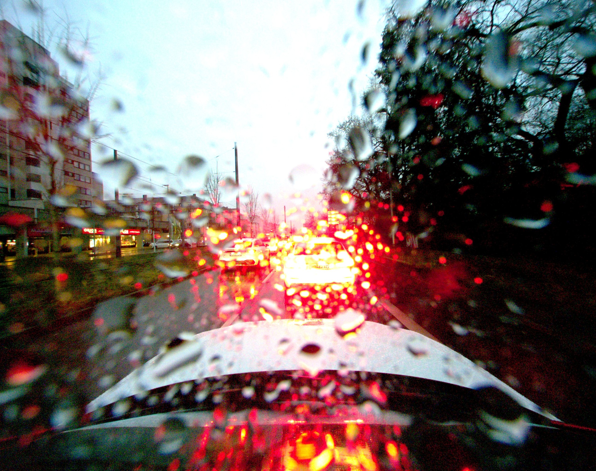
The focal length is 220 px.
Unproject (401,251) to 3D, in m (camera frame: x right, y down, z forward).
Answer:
(4.66, 0.80, 10.46)

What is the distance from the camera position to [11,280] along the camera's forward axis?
28.9ft

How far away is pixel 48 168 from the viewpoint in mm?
5347

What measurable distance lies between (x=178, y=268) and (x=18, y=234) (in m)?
39.0

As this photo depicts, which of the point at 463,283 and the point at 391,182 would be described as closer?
the point at 463,283

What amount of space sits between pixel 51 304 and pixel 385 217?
15936 millimetres

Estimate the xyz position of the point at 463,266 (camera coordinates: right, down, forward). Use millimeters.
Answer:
(4688, 916, 6460)

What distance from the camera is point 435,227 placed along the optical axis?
31.1ft

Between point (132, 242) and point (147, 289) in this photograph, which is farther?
point (132, 242)

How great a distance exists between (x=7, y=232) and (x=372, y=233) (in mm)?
45116

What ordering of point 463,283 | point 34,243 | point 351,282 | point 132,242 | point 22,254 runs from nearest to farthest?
point 351,282 < point 463,283 < point 22,254 < point 34,243 < point 132,242

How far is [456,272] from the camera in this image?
672cm

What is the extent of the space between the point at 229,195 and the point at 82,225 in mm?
38150

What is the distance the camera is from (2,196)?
3682 cm

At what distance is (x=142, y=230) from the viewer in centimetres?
5260

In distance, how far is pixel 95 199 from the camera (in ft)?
203

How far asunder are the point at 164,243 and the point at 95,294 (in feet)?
169

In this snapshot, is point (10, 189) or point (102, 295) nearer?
point (102, 295)

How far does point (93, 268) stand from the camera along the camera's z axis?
457 inches

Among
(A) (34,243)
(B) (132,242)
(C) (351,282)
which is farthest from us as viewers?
(B) (132,242)

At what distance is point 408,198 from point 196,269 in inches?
442

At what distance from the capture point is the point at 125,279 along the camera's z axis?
7403 millimetres

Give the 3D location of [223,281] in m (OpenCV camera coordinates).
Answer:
(-3.42, 2.05, 9.70)
